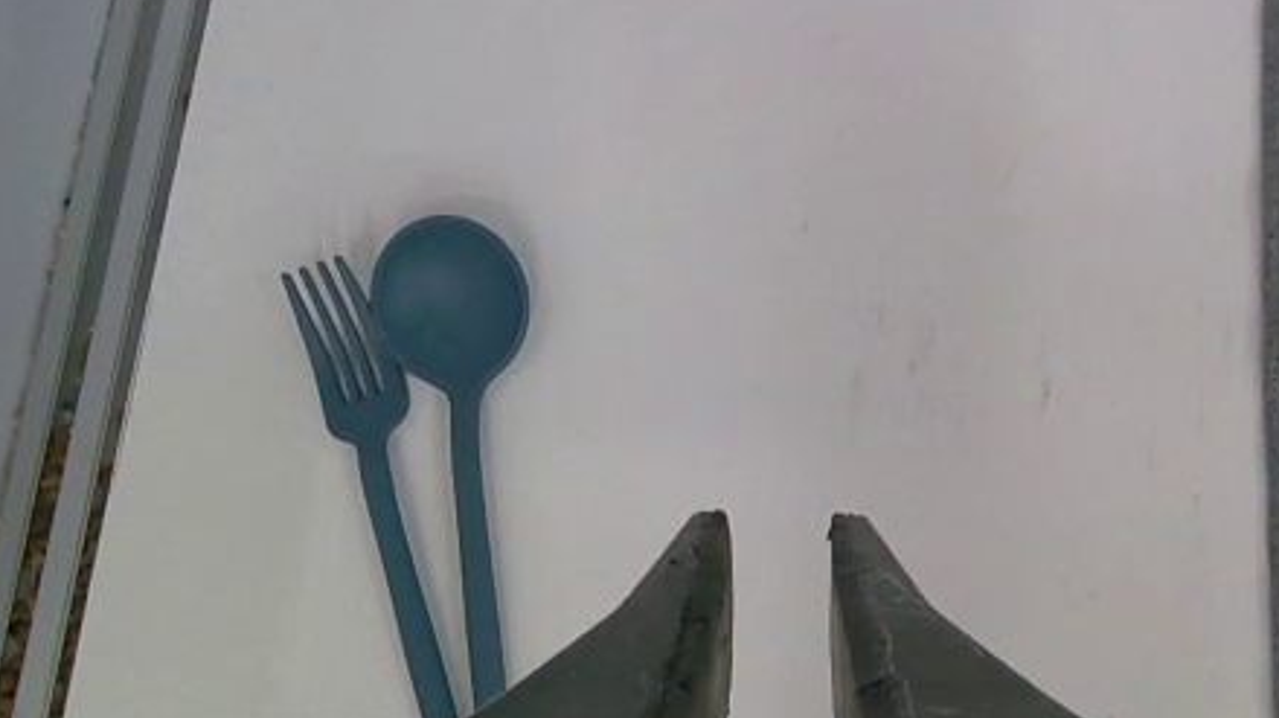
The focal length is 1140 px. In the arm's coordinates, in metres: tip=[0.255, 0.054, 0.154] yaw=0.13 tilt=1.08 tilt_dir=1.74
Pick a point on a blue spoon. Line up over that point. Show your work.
Blue spoon: at (446, 283)
Spot straight below the gripper: (822, 591)
Offset right in the image ≈ -0.096 m
Offset up in the image ≈ 0.078 m
Image right, in the arm's axes = (cos(yaw), sin(yaw)) = (cos(0.13), sin(0.13)) = (0.992, 0.130)
Image up, in the arm's axes = (-sin(yaw), cos(yaw)) = (-0.130, 0.992)
Move = offset right · image right + offset up · image up = -0.096 · (0.992, 0.130) + 0.078 · (-0.130, 0.992) = (-0.105, 0.065) m
Target = tip + move = (0.255, 0.054) + (-0.105, 0.065) = (0.150, 0.119) m
Distance to move = √((-0.105)² + 0.065²) = 0.123 m
Lined up to begin with (within 0.02 m)? 0.123 ≥ 0.02, so no
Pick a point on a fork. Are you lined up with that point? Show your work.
Fork: at (361, 385)
Spot straight below the gripper: (822, 591)
Offset right in the image ≈ -0.123 m
Offset up in the image ≈ 0.054 m
Image right, in the arm's axes = (cos(yaw), sin(yaw)) = (cos(0.13), sin(0.13)) = (0.992, 0.130)
Image up, in the arm's axes = (-sin(yaw), cos(yaw)) = (-0.130, 0.992)
Move = offset right · image right + offset up · image up = -0.123 · (0.992, 0.130) + 0.054 · (-0.130, 0.992) = (-0.129, 0.038) m
Target = tip + move = (0.255, 0.054) + (-0.129, 0.038) = (0.126, 0.092) m
Distance to move = √((-0.129)² + 0.038²) = 0.134 m
Lined up (within 0.02 m)? 0.134 ≥ 0.02, so no
